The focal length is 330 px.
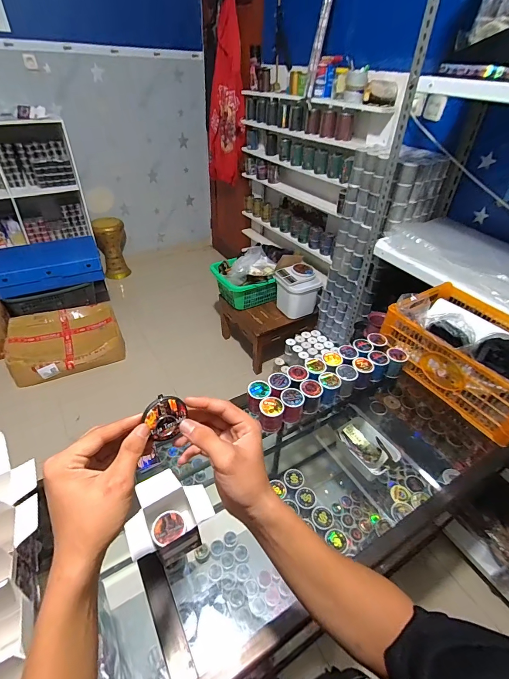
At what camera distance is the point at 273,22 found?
1768 millimetres

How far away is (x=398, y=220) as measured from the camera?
1.265 m

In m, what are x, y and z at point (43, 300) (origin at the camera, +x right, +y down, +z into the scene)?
(-1.400, -0.256, 2.172)

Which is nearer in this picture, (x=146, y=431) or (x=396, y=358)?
(x=146, y=431)

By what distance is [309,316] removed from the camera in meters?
1.895

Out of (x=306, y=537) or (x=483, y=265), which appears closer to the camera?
(x=306, y=537)

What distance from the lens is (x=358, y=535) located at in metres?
1.090

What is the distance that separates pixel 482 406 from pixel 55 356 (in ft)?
7.097

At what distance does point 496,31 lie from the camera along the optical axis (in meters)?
0.822

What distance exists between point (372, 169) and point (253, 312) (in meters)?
0.964

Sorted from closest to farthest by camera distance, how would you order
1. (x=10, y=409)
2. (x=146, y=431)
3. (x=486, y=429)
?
(x=146, y=431)
(x=486, y=429)
(x=10, y=409)

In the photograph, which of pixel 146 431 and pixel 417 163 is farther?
pixel 417 163

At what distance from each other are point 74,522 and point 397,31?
6.134ft

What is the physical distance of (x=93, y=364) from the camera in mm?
2019

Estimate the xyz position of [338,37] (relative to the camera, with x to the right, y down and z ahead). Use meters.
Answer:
(0.380, -1.369, 1.481)

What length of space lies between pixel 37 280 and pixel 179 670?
222.1cm

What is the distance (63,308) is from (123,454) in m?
2.315

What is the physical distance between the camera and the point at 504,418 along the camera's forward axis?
74.2cm

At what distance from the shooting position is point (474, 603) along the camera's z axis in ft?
4.215

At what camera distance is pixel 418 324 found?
857mm

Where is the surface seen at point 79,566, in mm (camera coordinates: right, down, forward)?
(-137, 178, 257)

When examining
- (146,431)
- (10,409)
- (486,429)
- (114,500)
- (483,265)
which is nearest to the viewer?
(114,500)

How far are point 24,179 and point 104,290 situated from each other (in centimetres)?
89.1
